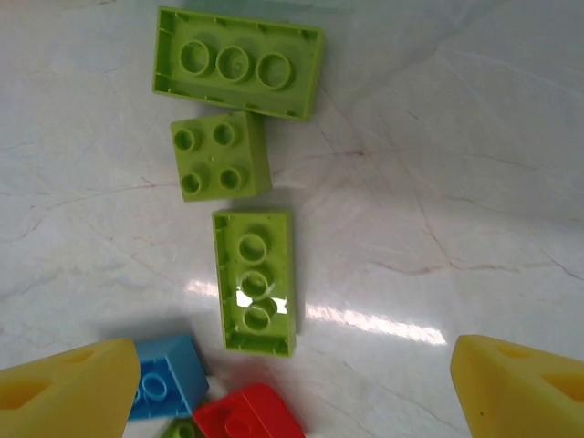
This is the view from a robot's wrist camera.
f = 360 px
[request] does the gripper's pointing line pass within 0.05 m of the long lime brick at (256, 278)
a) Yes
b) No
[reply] a)
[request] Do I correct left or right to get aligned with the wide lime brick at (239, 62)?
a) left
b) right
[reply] a)
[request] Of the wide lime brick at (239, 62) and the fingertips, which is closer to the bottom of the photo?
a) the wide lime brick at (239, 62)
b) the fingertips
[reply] b)
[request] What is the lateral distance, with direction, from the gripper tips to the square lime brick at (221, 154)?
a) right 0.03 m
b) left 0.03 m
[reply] b)
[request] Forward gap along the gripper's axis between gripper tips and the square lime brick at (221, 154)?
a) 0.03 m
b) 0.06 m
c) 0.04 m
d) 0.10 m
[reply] b)
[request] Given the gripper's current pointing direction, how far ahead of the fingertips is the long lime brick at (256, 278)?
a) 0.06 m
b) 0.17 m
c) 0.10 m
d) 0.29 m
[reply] a)
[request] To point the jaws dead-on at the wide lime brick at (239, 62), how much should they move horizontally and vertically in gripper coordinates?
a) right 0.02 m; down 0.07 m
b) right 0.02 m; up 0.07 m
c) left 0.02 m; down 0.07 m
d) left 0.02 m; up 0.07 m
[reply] d)
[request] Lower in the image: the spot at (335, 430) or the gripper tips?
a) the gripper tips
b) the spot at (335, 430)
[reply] b)
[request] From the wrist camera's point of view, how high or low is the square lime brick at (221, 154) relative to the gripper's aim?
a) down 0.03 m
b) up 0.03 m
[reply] b)
